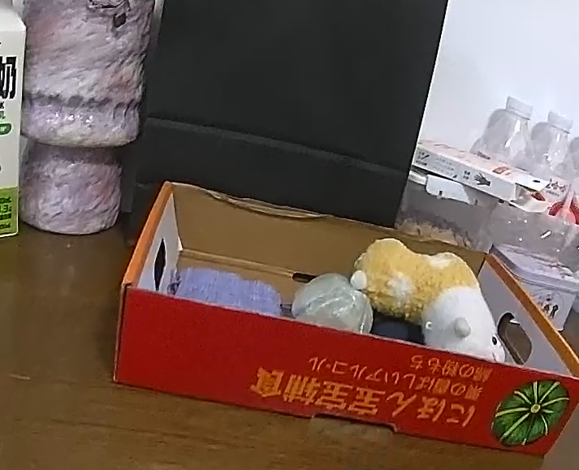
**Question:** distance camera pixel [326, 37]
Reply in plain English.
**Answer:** Looks like 52.8 cm.

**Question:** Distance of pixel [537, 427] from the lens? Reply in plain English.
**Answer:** It's 39.2 cm away.

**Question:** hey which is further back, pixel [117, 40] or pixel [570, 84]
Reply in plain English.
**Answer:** It would be pixel [570, 84].

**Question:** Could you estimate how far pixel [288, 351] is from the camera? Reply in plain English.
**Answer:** It's 35.6 cm away.

